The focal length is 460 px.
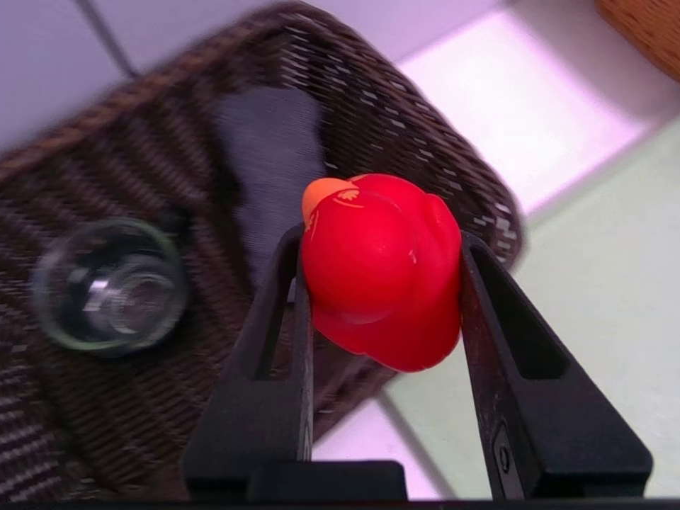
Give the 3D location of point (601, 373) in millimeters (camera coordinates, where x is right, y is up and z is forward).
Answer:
(163, -74, 281)

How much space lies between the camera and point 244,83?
0.883ft

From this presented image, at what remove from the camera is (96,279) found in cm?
27.1

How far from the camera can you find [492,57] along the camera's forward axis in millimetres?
374

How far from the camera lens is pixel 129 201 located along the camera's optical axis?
0.287m

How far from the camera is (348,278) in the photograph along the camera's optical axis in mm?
97

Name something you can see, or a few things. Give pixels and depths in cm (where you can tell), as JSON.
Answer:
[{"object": "red rubber duck", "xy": [381, 273], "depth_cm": 9.7}, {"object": "glass jar", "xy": [112, 284]}]

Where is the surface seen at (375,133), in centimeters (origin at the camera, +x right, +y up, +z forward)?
(2.0, 6.9, 26.1)

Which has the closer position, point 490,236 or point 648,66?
point 490,236

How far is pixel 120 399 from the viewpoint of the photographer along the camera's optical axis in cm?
27.4

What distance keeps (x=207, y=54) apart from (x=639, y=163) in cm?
30.6

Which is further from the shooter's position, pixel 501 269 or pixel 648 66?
pixel 648 66

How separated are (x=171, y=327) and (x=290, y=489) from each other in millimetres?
252

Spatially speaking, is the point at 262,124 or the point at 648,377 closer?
the point at 262,124

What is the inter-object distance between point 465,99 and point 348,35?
148mm

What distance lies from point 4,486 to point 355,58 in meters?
0.276

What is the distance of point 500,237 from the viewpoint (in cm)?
20.9

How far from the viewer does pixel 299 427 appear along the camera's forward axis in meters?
0.068
